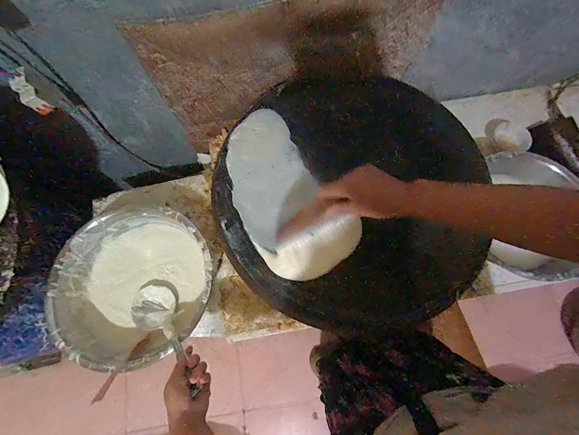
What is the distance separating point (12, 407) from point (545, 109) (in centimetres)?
240.0

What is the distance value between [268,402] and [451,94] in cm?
139.5

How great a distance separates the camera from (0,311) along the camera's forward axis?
1.932 feet

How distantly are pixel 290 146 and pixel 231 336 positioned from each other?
50.9 cm

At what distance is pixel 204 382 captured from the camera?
492mm

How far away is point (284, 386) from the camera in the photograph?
1.23 metres

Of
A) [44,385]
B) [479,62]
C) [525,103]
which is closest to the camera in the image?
[479,62]

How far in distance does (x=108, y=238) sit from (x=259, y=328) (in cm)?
48.6

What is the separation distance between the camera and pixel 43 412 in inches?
51.87

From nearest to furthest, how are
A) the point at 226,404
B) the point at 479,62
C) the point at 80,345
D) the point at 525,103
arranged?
the point at 80,345 → the point at 479,62 → the point at 525,103 → the point at 226,404

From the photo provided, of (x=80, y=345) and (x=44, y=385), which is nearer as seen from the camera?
(x=80, y=345)

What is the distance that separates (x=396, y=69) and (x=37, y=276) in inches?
41.33

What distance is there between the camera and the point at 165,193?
2.697 ft

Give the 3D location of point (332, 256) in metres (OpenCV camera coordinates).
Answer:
(0.075, 0.070, 0.483)

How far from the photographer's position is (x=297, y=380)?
4.089ft

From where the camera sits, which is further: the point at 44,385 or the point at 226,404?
the point at 44,385

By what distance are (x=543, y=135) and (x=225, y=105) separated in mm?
971

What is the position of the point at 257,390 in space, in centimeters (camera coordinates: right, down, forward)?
(-14.4, 76.3, 120.1)

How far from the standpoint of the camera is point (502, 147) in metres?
0.87

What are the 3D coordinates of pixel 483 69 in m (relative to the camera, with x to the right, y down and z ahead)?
(0.559, -0.430, 0.801)

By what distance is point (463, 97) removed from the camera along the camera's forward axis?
34.96 inches

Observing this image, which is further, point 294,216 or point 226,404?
point 226,404

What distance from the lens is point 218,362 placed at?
1195 mm
